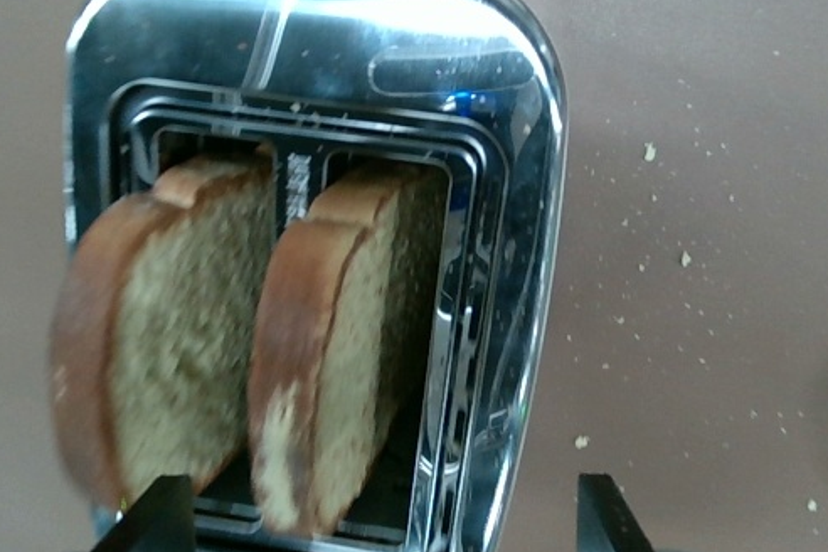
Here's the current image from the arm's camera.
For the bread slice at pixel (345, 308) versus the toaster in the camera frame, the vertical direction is down.
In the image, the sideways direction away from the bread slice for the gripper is right.
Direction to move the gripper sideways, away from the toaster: right.
